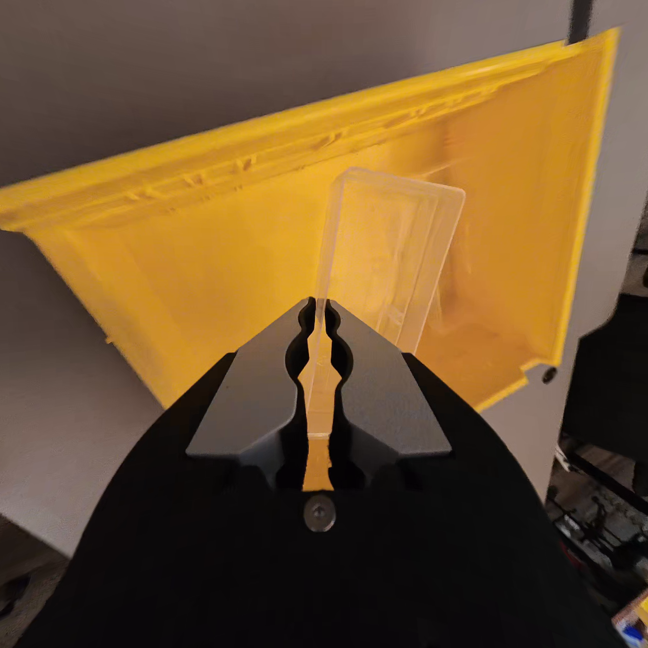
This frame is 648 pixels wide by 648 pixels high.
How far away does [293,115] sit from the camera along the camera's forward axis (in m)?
0.10

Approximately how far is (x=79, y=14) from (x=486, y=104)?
24.2cm

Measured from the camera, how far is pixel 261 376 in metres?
0.09

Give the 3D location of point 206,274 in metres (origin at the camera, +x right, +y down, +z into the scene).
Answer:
(-0.087, -0.037, 0.203)

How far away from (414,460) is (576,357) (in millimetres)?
788

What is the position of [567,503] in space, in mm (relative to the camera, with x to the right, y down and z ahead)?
(2618, 1932, 2927)

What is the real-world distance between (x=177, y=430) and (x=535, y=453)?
780 mm

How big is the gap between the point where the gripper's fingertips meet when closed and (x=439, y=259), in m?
0.08

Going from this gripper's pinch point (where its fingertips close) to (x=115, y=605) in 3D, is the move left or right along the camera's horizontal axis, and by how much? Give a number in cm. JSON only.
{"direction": "left", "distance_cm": 2.9}

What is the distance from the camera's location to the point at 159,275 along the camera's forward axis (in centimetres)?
19.3

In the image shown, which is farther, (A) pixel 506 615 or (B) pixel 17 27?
(B) pixel 17 27

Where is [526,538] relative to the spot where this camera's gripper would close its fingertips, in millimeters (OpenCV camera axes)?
(39, 53, -103)

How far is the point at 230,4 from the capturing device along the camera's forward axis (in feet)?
0.51

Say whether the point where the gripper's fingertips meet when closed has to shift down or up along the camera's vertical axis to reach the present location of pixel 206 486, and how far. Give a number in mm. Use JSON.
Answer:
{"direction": "down", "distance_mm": 48}

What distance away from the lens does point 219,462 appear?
0.206ft

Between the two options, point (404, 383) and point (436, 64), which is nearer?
point (404, 383)

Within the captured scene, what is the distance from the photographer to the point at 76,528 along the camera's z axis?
0.24 metres

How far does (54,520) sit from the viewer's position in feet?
0.77

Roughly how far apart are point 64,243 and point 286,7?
0.610 feet

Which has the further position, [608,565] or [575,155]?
[608,565]

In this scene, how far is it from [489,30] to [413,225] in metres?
0.19

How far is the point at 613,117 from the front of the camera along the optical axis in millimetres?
283

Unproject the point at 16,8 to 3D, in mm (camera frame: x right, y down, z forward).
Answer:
(-147, -151, 130)

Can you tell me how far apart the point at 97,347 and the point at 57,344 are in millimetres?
22

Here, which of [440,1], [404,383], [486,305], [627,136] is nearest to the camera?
[404,383]

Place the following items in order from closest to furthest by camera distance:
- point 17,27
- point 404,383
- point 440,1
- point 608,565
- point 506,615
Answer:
point 506,615, point 404,383, point 17,27, point 440,1, point 608,565

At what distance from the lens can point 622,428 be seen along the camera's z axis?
2.083ft
